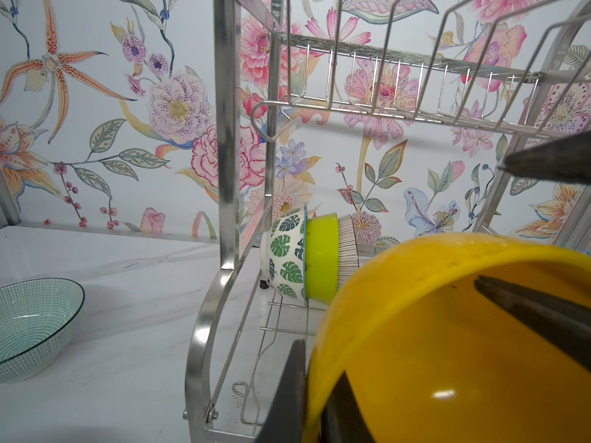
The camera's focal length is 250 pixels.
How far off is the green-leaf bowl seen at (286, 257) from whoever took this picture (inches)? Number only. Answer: 11
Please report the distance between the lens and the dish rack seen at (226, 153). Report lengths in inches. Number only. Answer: 7
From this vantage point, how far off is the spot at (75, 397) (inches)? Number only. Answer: 11
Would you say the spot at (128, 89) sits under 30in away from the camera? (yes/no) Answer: yes
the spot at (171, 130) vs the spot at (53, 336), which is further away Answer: spot at (171, 130)
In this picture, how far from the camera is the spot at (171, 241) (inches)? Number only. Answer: 20
